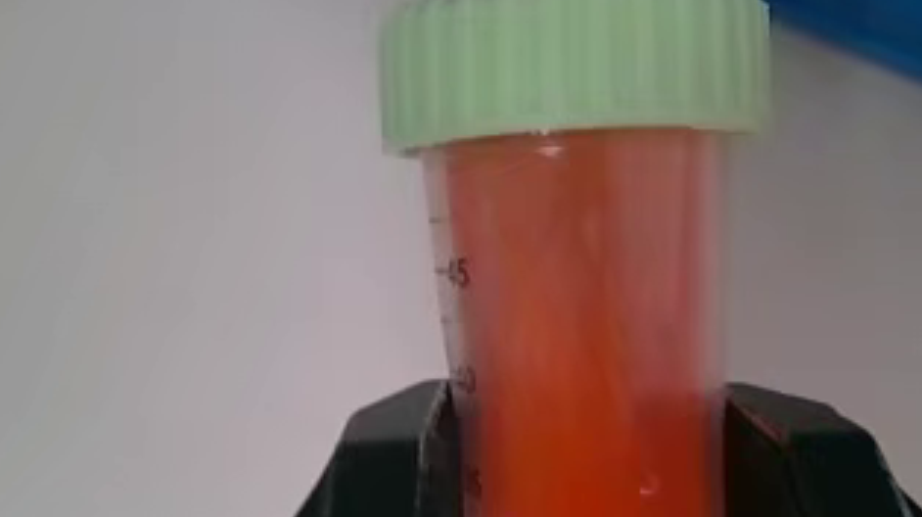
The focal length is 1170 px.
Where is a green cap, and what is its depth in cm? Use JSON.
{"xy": [574, 48], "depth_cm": 8.2}
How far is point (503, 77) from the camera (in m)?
0.08
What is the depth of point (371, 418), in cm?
9.2
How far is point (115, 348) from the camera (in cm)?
15.0
